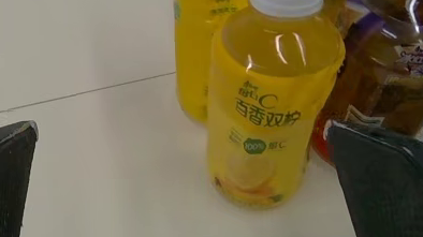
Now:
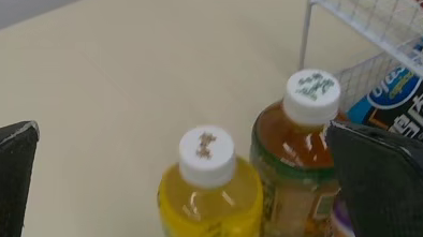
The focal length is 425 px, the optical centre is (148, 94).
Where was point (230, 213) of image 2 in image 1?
out of view
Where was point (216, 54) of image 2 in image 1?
out of view
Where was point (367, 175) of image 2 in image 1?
on the gripper
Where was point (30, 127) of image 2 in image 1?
on the gripper
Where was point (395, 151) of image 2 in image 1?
on the gripper
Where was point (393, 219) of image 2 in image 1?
on the gripper
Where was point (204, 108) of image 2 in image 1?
out of view
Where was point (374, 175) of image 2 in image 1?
on the gripper
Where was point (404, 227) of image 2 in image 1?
on the gripper
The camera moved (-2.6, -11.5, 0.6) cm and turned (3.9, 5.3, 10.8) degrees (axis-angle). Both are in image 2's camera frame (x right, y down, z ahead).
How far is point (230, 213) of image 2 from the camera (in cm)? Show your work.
Same point in image 1: out of view, so can't triangulate
Depth by eye ≈ 23.5 cm
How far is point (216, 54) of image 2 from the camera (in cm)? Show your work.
Same point in image 1: out of view, so can't triangulate
Depth by eye ≈ 50.0 cm
